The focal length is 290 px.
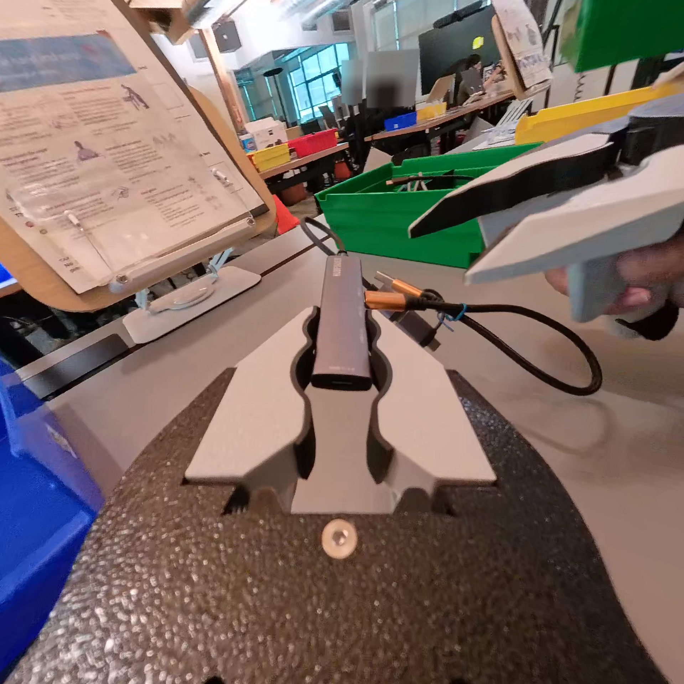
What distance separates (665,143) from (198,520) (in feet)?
0.725

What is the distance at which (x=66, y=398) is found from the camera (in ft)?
1.187

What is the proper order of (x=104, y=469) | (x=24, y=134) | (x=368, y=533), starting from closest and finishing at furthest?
(x=368, y=533) → (x=104, y=469) → (x=24, y=134)

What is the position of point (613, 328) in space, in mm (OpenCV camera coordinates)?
(177, -9, 187)

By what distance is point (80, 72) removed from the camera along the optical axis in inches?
14.04

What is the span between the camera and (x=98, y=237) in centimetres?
33.9

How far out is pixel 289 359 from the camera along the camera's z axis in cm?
9.9

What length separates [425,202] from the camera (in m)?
0.356

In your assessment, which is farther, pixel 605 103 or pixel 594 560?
pixel 605 103

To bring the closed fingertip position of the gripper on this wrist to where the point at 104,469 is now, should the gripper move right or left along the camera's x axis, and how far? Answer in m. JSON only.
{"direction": "left", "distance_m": 0.210}

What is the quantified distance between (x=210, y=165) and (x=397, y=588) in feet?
1.740

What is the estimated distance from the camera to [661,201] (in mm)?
89

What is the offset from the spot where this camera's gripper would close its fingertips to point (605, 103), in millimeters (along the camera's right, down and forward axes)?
(547, -480, 443)

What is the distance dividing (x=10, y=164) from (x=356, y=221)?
412mm

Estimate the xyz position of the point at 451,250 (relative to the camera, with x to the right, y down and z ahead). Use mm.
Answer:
(144, -121, 379)

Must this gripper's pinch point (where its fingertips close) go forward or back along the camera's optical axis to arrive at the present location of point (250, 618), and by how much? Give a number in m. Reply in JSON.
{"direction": "back", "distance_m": 0.111}

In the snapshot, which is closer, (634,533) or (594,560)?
(594,560)

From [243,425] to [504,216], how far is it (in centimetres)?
16.6

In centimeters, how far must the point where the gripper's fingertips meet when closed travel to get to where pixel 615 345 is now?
23.5

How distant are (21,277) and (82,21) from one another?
0.350 meters

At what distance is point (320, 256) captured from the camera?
0.546m

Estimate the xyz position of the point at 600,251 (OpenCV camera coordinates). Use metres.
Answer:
(0.088, -0.031, 0.098)

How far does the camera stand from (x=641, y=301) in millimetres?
131

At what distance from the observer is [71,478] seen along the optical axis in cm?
18.8

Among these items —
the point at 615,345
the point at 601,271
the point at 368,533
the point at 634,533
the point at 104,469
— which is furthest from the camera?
the point at 104,469

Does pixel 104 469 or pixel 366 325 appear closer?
pixel 366 325

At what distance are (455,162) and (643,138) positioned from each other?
43.7 centimetres
